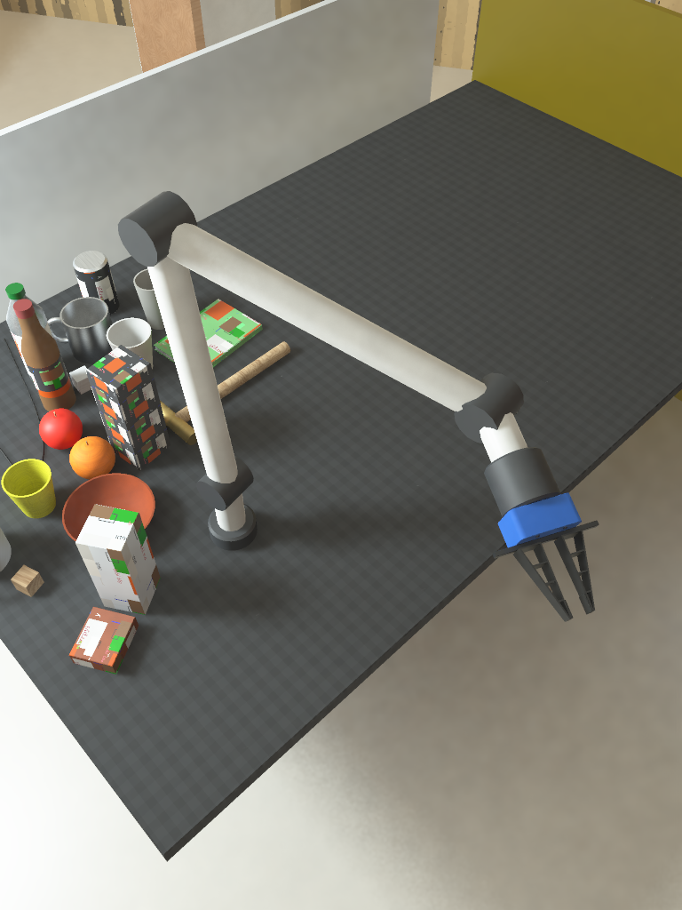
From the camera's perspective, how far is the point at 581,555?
918 millimetres

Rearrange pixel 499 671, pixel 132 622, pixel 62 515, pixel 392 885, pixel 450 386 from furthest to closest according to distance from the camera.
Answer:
pixel 499 671 → pixel 392 885 → pixel 62 515 → pixel 132 622 → pixel 450 386

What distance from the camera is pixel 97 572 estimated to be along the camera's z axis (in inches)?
45.95

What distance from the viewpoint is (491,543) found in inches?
52.24

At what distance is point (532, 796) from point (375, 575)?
0.724m

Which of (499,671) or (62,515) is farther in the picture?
(499,671)

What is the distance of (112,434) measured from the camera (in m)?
1.388

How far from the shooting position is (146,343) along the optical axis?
1.499 metres

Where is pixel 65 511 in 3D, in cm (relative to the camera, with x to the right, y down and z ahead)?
(-44.3, 9.1, 131.3)

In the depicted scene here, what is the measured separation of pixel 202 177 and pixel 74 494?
1.030 m

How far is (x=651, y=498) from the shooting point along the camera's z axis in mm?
2149

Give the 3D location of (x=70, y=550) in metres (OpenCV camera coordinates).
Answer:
(-0.435, 0.154, 1.315)

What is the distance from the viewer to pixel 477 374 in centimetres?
156.6

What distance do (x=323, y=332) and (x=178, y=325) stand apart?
18.4cm

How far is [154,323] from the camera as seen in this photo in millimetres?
1627

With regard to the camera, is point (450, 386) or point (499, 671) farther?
point (499, 671)

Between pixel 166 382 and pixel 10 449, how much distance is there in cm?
30.3
